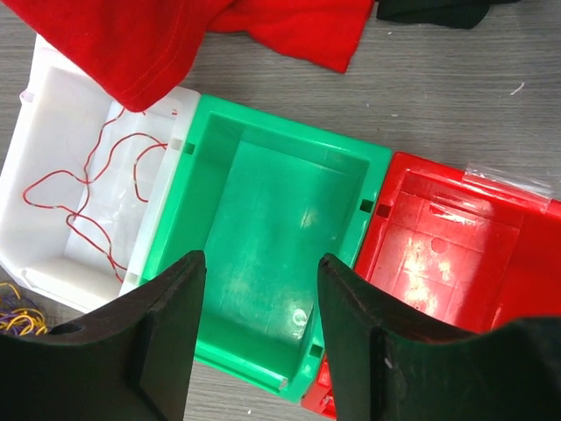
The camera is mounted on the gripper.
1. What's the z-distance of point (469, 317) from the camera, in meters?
0.278 metres
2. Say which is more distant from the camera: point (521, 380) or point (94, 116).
point (94, 116)
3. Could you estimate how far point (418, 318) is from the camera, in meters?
0.083 metres
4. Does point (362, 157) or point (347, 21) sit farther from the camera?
point (347, 21)
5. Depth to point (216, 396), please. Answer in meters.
0.306 metres
